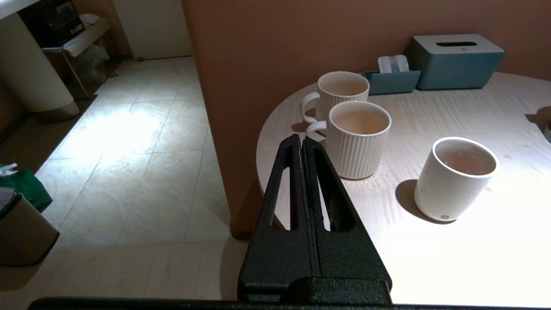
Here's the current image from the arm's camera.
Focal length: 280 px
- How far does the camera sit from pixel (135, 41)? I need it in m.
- 2.367 m.
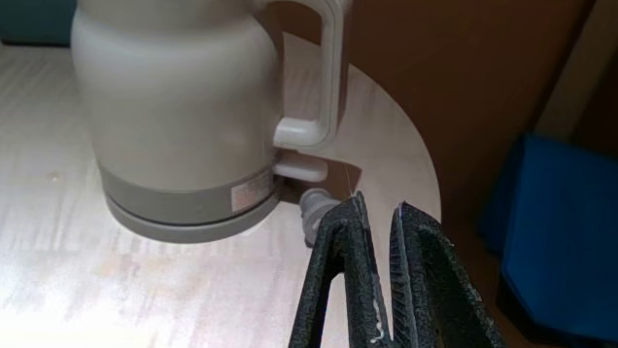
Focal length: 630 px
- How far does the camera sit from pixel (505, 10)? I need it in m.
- 0.785 m.
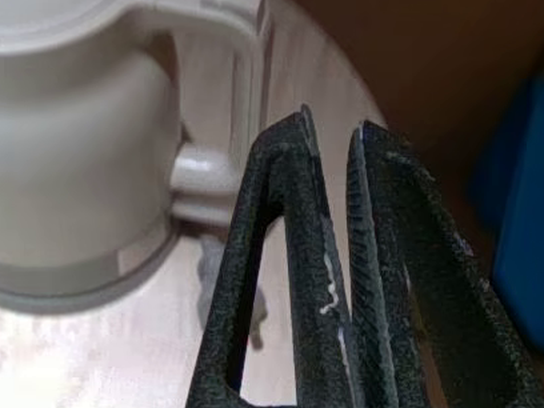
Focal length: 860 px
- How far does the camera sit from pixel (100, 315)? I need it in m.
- 0.480 m.
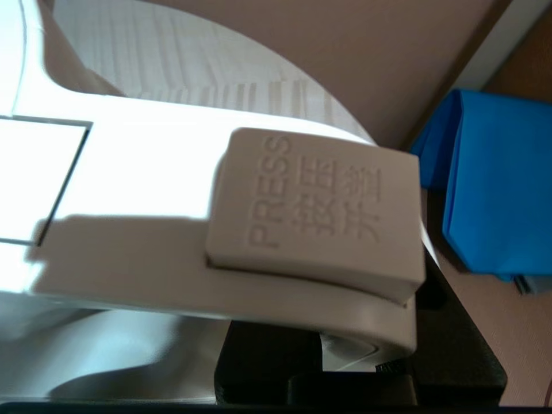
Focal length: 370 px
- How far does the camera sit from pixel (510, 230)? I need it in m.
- 0.478 m.
